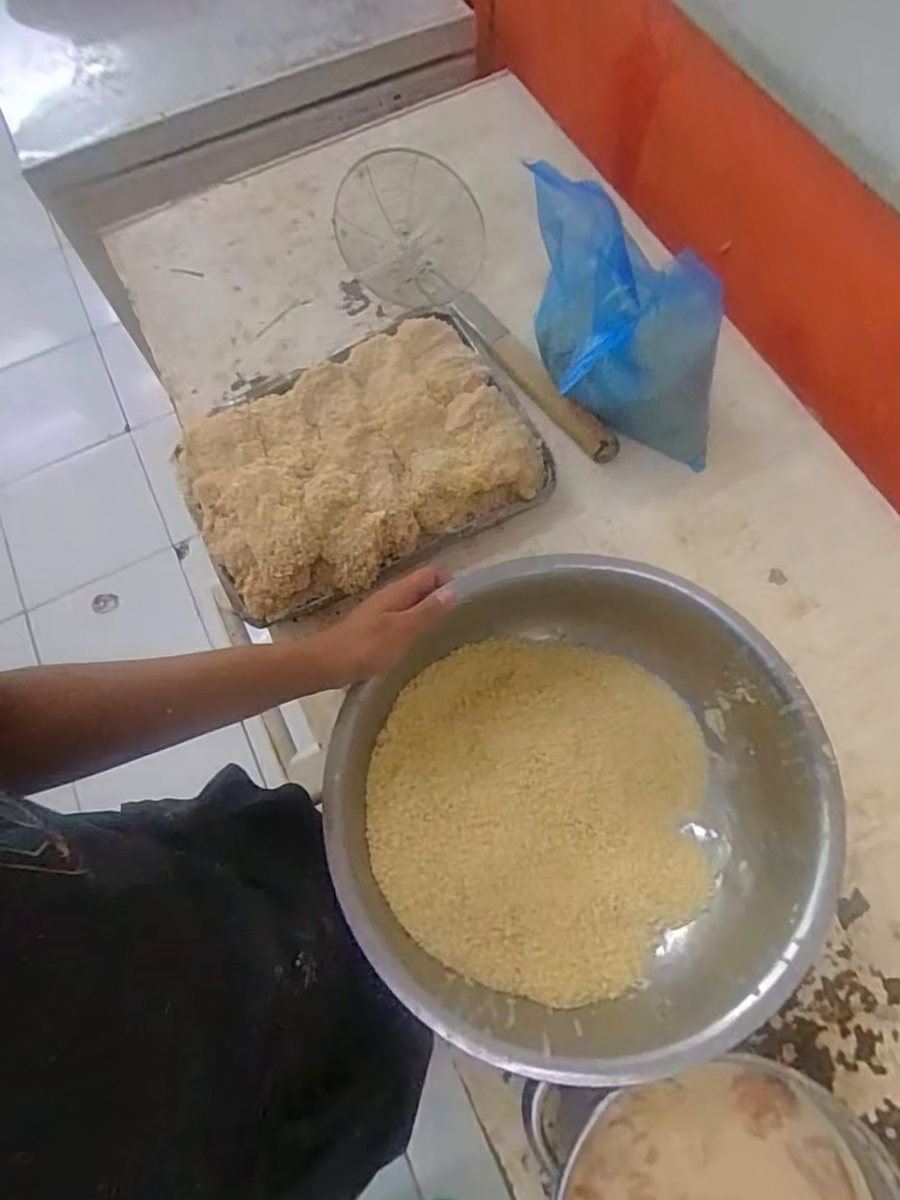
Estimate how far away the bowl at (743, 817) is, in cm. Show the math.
Edge pixels: (582, 553), (582, 1087)
True size ≈ 44.8 cm
Size in the image = 1087 - 553 = 534 px
Focal length ≈ 640 px
Depth = focal length × true size / size in the image = 640 × 44.8 / 534 = 53.7 cm
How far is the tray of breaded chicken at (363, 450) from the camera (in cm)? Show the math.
Edge pixels: (203, 544), (513, 394)
True size ≈ 37.2 cm
Size in the image = √((513 - 203)² + (544 - 394)²) = 344 px
Depth = focal length × true size / size in the image = 640 × 37.2 / 344 = 69.2 cm
